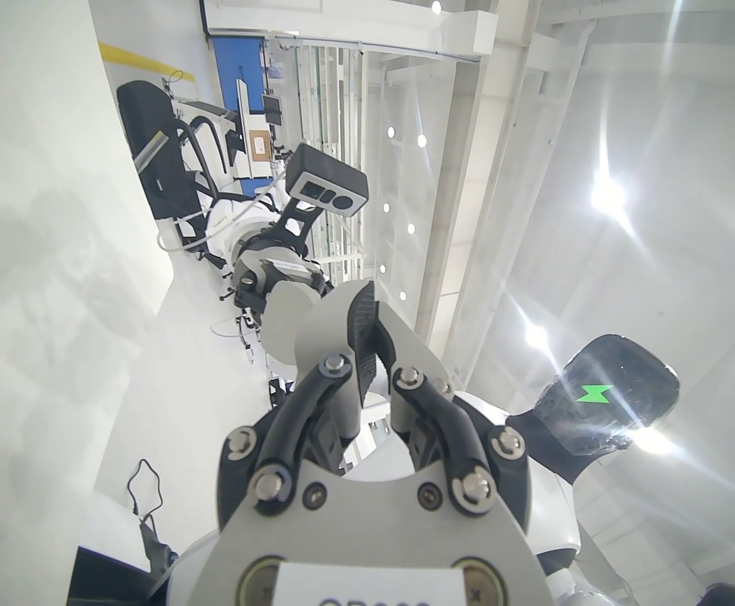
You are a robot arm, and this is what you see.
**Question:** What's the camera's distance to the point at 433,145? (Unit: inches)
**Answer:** 220.2 inches

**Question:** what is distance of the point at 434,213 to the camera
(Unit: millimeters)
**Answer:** 6197 millimeters

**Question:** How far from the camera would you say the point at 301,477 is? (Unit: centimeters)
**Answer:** 6.4 centimeters

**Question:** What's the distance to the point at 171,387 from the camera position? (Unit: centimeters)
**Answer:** 207.0 centimeters

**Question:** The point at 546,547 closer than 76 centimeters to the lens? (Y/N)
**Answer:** Y

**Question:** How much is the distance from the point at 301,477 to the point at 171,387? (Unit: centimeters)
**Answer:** 261.3 centimeters

